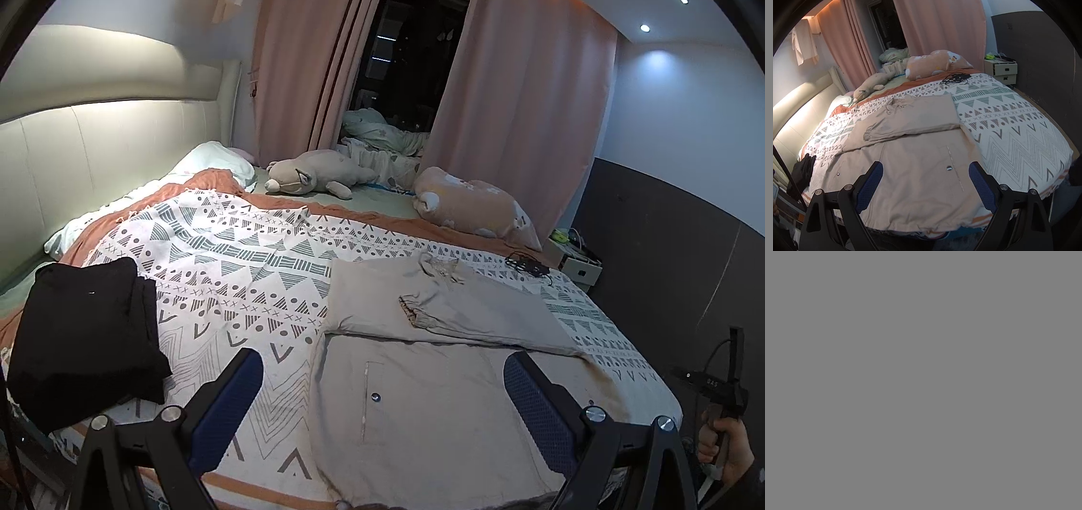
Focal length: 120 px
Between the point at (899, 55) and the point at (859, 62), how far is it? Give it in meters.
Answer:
0.63 metres
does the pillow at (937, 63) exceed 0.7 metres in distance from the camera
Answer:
Yes
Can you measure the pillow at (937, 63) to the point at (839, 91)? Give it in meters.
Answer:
1.55 metres
